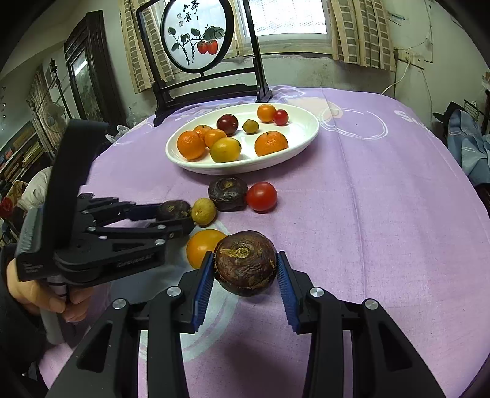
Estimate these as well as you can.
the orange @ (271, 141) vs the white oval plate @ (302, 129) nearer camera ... The orange
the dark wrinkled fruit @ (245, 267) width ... 3.6 cm
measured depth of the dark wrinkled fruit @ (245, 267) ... 10.2 cm
